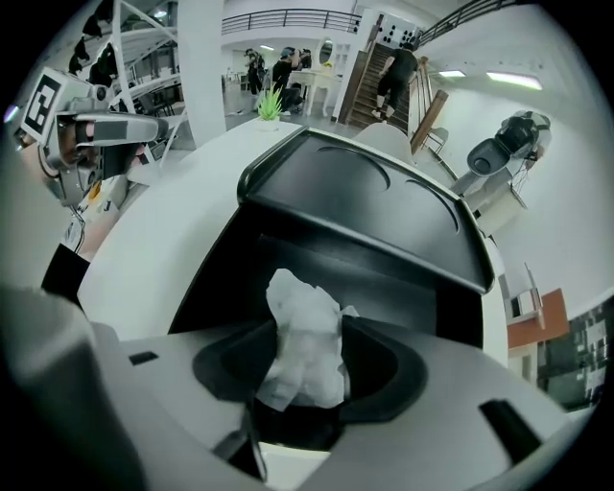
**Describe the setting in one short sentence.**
It is a bright indoor room with white walls, white tables and an upper level with railings.

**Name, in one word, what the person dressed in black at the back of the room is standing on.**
Stairs

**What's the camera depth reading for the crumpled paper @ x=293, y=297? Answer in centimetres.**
around 9.8 cm

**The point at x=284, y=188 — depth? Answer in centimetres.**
around 9.9 cm

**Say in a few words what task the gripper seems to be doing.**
Putting crumpled white paper into, or taking it out of, a black bin

